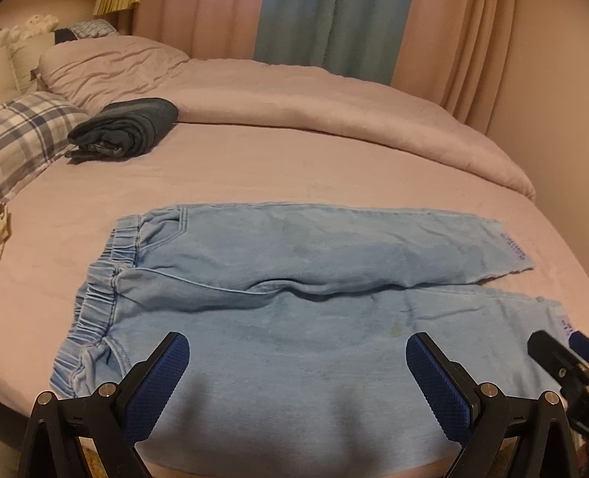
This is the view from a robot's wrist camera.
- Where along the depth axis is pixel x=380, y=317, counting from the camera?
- About 23.0 cm.
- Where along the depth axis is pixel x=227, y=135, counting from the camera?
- About 55.3 cm.
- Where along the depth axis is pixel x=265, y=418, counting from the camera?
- About 15.1 cm.
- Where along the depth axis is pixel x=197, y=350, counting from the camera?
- About 18.2 cm.
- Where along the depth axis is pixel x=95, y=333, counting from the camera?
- About 16.0 cm.
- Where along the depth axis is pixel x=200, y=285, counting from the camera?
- About 20.4 cm.
